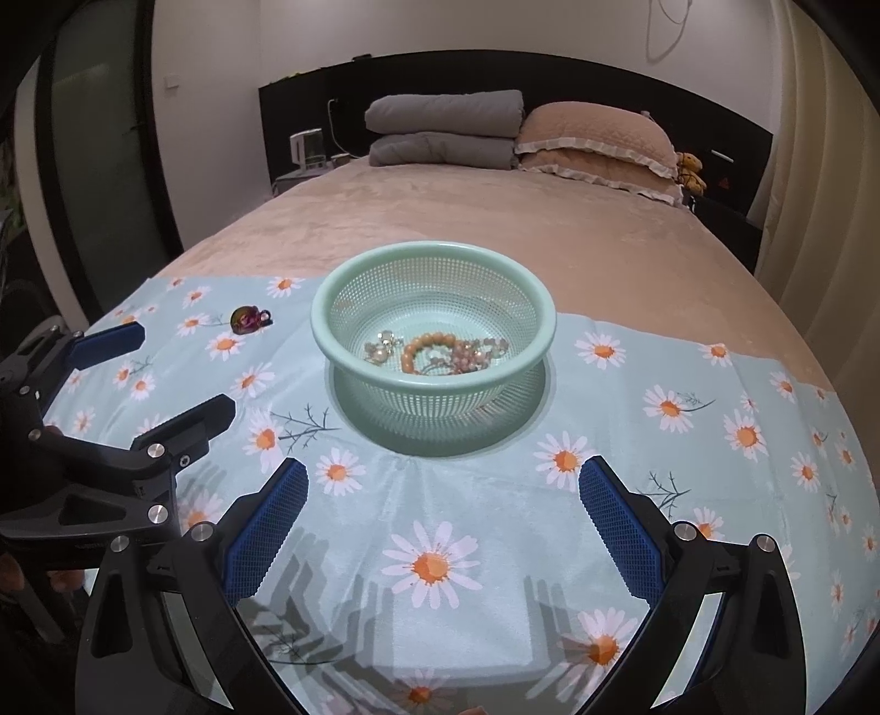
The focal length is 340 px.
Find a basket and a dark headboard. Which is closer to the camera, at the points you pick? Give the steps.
Basket: pixel (413, 289), depth ≈ 37.3 cm
Dark headboard: pixel (337, 83), depth ≈ 132.5 cm
Depths: 37.3 < 132.5
Answer: basket
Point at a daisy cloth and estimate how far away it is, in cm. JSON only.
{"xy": [423, 587], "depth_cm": 18.1}
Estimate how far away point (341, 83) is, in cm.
132.1
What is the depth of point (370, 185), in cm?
90.0
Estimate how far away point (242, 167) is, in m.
1.595
